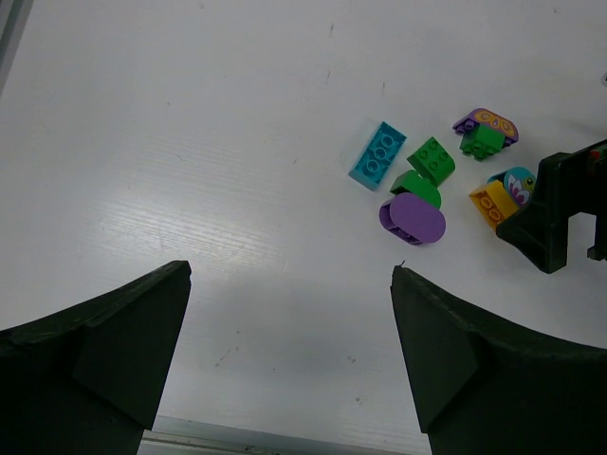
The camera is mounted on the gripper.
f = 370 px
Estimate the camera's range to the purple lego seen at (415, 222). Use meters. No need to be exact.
0.37
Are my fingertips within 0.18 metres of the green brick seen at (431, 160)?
No
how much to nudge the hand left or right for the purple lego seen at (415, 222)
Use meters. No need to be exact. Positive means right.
0.12
